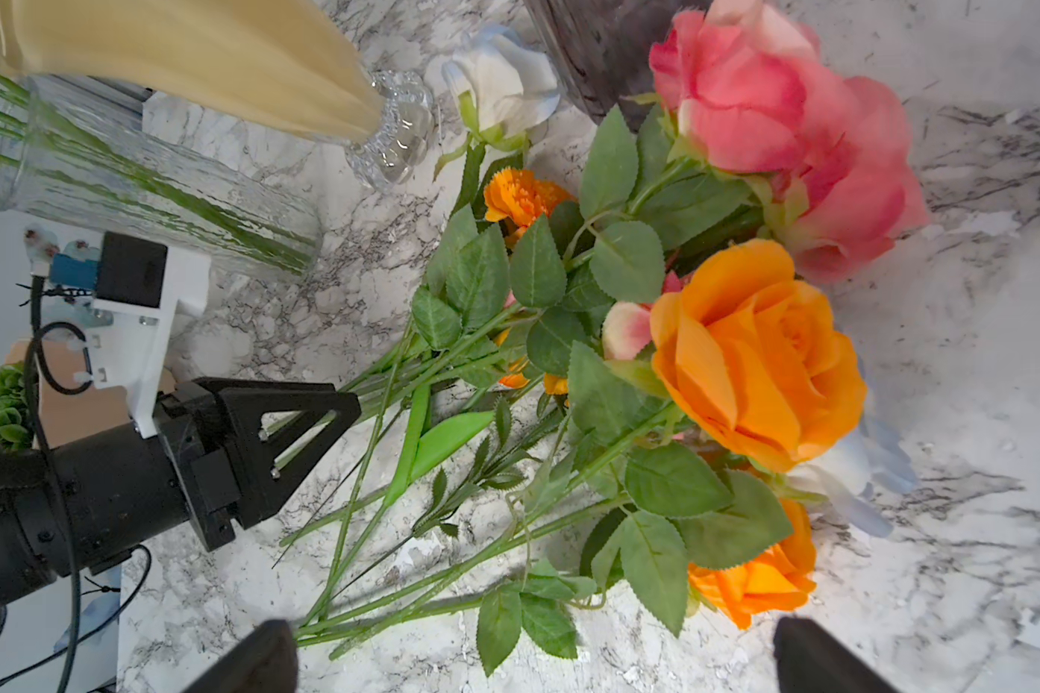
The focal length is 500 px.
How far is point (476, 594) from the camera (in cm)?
33.5
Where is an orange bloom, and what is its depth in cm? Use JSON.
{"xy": [770, 584], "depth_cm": 20.7}
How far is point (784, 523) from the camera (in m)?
0.186
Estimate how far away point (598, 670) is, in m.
0.285
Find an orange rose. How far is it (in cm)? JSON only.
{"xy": [755, 363], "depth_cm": 15.6}
